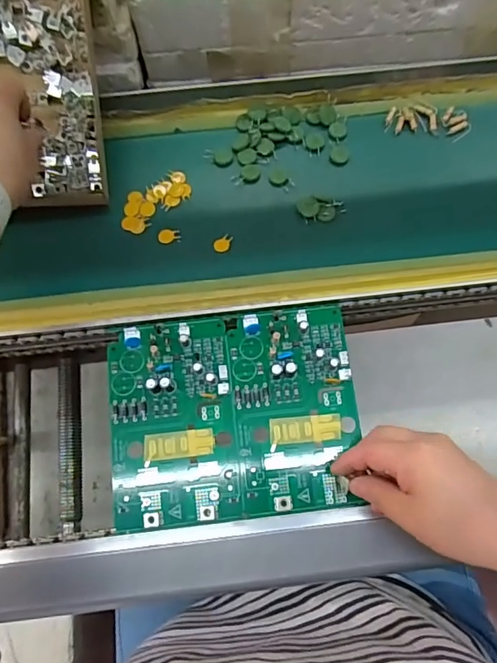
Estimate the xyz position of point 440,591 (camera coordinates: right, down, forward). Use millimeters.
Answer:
(188, 255, 451)

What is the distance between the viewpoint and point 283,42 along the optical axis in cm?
47.5

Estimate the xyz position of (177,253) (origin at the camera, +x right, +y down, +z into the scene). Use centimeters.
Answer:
(-6.0, -6.6, 41.0)

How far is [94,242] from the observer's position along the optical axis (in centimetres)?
40.1

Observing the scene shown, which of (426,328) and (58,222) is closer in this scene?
(58,222)

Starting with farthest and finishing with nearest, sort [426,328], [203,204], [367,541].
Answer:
[426,328] > [203,204] > [367,541]

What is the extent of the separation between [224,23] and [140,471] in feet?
1.33

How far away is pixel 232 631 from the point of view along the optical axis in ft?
1.09

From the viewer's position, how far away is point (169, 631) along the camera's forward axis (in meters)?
0.34

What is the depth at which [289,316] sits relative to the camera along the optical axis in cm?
39.6

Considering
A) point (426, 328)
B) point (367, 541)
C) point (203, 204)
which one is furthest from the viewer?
point (426, 328)

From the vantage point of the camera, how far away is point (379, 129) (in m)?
0.45

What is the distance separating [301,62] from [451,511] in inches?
17.48

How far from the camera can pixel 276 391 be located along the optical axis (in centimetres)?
37.9

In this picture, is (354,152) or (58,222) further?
(354,152)

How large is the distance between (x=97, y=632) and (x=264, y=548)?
0.33m

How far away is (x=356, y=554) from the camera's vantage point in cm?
34.1

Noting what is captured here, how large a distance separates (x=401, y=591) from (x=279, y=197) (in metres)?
0.39

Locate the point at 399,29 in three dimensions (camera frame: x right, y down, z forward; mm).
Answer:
(146, -291, 472)

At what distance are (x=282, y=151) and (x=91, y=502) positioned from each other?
0.37 m

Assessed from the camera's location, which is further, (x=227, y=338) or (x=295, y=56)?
(x=295, y=56)

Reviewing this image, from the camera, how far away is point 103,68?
0.47 m

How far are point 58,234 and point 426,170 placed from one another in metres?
0.33
